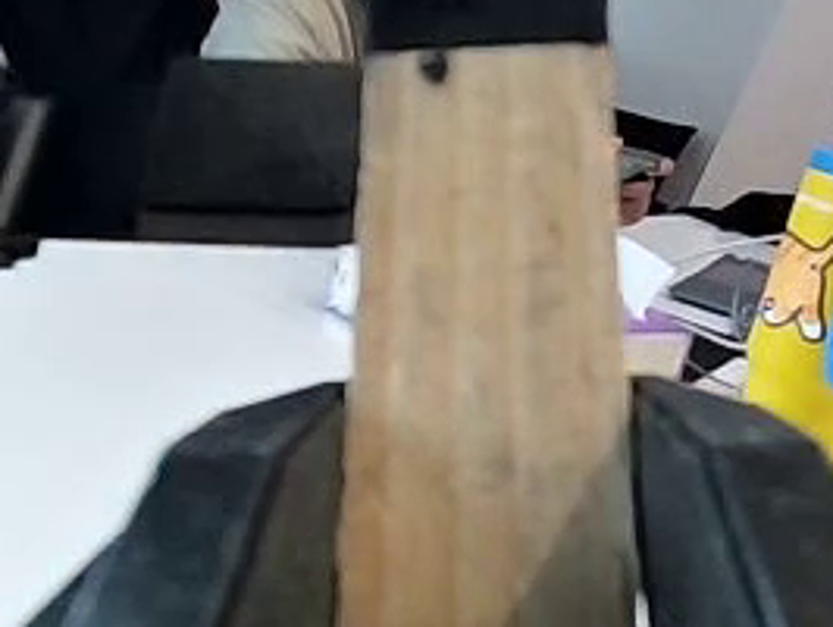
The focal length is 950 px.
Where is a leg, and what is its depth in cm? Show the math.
Pixel: (477, 525)
Opposite edges: (344, 492), (629, 481)
Size in pixels = √((629 − 344)² + (492 − 481)²) = 285 px
Real size ≈ 2.8 cm
Distance from the camera = focal length × real size / size in pixels = 950 × 2.8 / 285 = 9.3 cm
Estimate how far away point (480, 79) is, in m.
0.107
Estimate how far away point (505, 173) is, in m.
0.104
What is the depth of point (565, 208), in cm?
10.3
